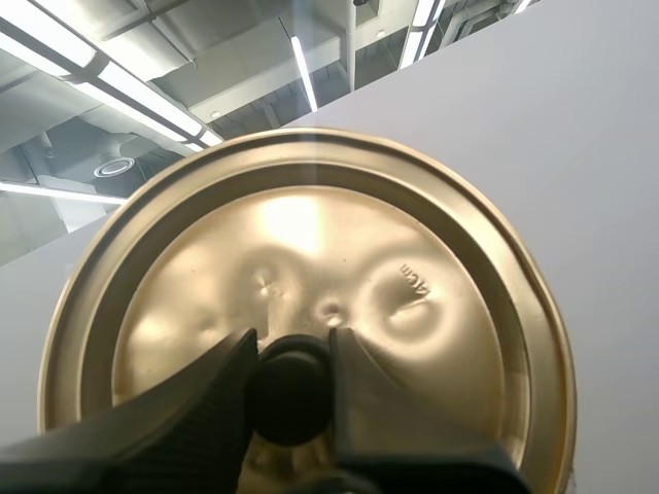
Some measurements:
the spot at pixel (40, 97) z-depth = 521 millimeters
3D dist the spot at pixel (644, 475) to the spot at pixel (40, 97) = 694 millimeters
distance the spot at pixel (596, 259) to the spot at pixel (628, 166) = 54 millimeters
how much farther the spot at pixel (7, 365) is than the spot at pixel (644, 475) = 33 millimeters
the spot at pixel (636, 159) → the spot at pixel (512, 67) length = 82 millimeters
range to the spot at pixel (628, 166) = 207 millimeters
